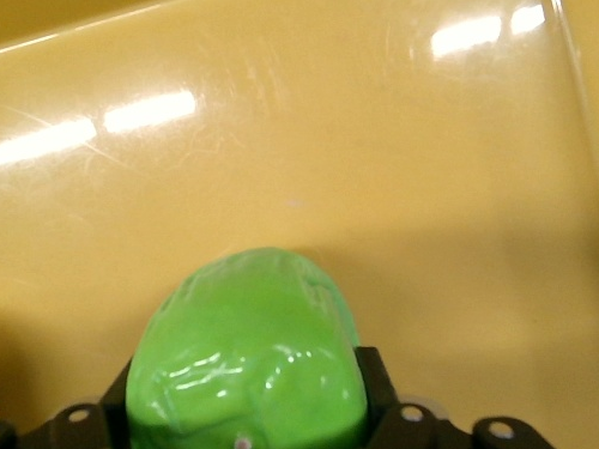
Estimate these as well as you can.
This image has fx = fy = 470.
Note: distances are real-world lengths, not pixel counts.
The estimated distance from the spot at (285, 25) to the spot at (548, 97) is 103 mm.
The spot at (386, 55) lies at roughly 176 mm from the camera.
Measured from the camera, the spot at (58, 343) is 183 mm away.
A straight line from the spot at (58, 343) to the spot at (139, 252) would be 50 mm long.
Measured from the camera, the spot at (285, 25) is 174 mm away.
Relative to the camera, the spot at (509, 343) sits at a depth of 184 mm.
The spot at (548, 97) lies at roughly 176 mm from the camera.
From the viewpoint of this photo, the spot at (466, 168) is 178 mm away.
